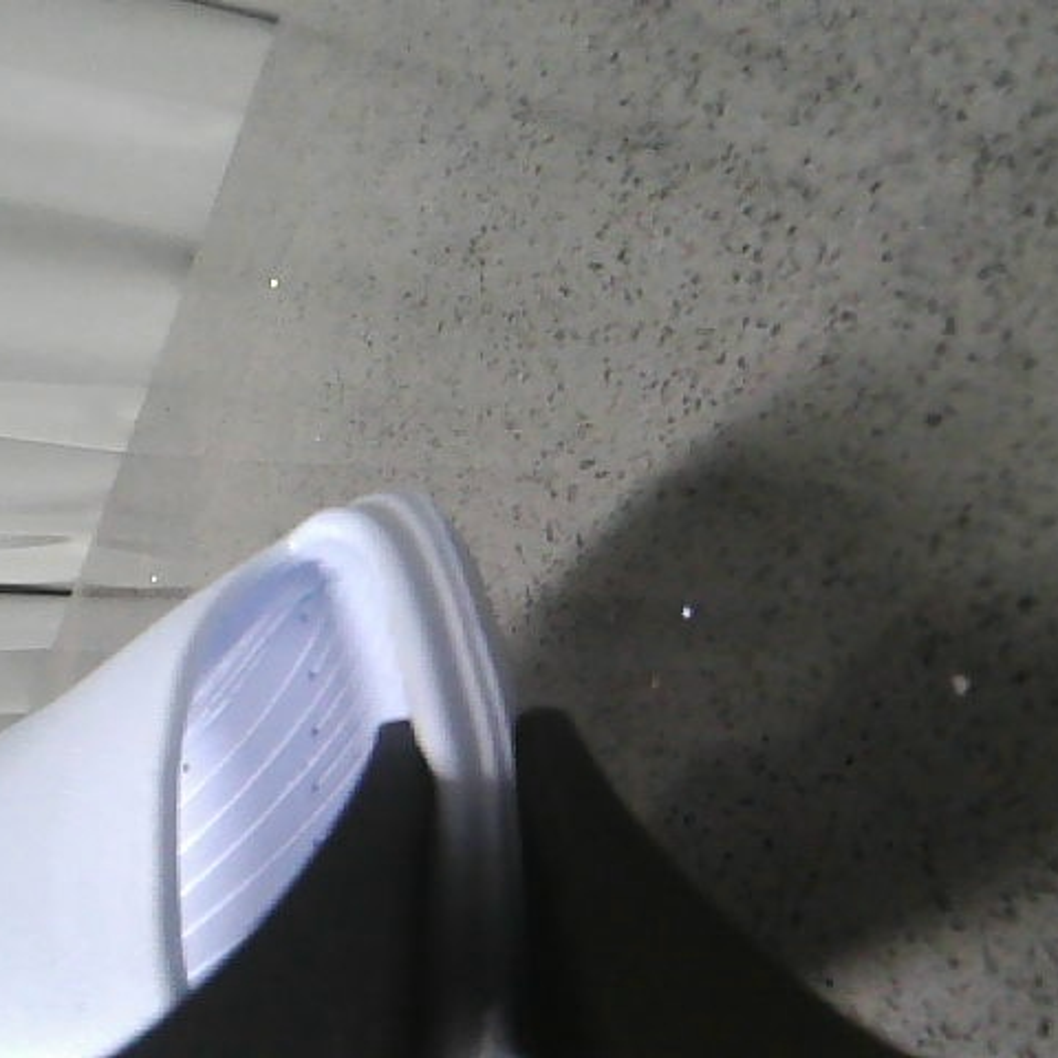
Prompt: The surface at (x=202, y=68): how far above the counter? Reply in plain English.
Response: It's 2.7 cm up.

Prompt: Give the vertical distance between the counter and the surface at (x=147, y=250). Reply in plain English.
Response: It's 2.4 cm up.

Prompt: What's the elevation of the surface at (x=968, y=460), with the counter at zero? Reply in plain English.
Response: It's 0.0 cm up.

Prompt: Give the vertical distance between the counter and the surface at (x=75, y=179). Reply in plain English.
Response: It's 7.1 cm up.

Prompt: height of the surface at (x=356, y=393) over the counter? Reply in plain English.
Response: It's 0.0 cm up.

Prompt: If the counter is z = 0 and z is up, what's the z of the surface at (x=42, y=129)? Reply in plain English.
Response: Its height is 9.3 cm.

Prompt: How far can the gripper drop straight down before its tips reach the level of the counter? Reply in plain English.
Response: The drop is 9.1 cm.

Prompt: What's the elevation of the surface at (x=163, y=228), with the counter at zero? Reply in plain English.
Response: Its height is 1.9 cm.

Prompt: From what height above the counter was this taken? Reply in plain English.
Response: The camera is at 15.0 cm.

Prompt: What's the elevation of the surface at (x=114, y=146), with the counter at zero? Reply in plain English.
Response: It's 5.7 cm up.

